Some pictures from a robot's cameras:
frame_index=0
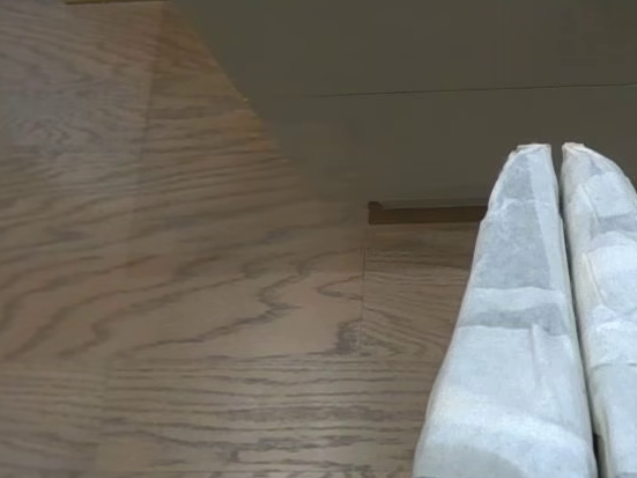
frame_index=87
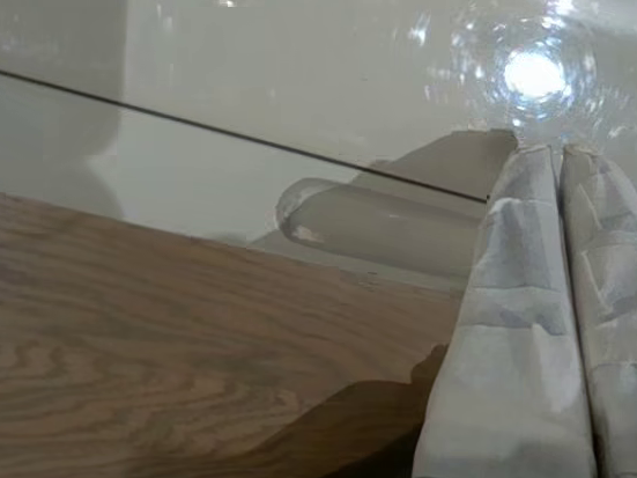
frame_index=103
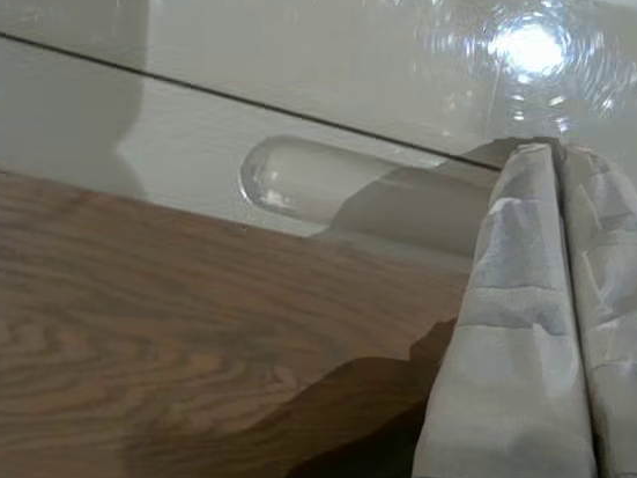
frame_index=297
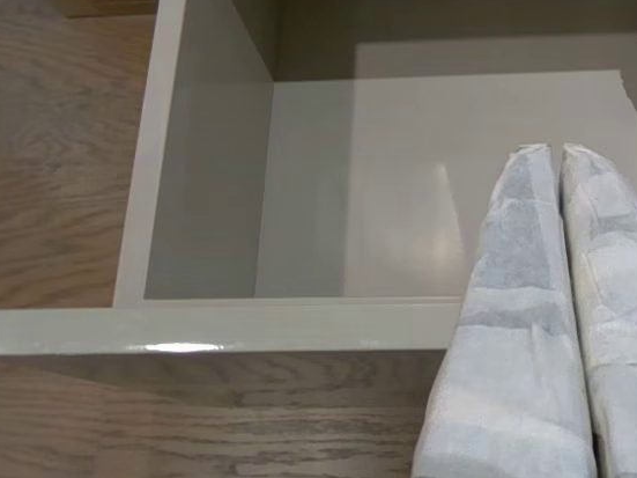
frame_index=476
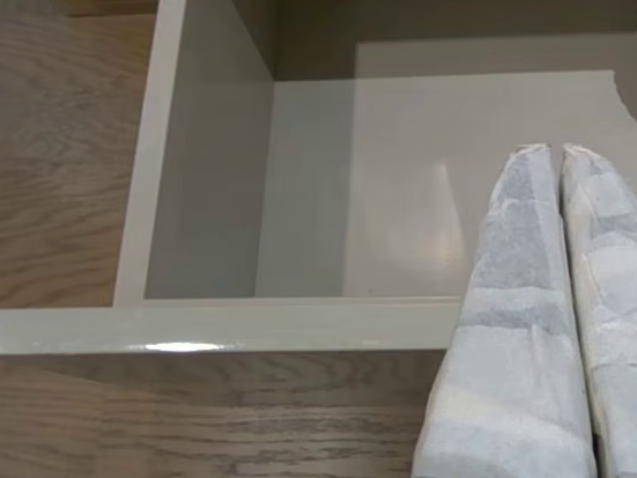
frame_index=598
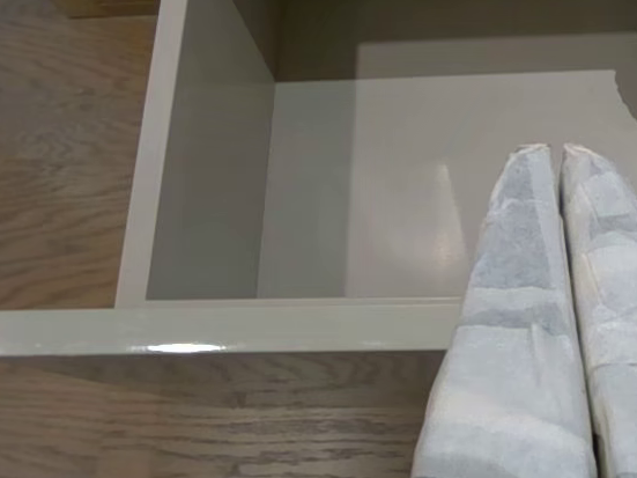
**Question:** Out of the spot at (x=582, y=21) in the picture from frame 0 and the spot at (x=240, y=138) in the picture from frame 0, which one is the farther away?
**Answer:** The spot at (x=240, y=138) in the picture from frame 0

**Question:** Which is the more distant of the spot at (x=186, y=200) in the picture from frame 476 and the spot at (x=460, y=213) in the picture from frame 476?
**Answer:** The spot at (x=460, y=213) in the picture from frame 476

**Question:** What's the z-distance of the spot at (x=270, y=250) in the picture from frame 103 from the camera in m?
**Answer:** ~0.751 m

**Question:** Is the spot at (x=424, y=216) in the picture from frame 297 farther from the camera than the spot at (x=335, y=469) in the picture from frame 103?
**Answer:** No

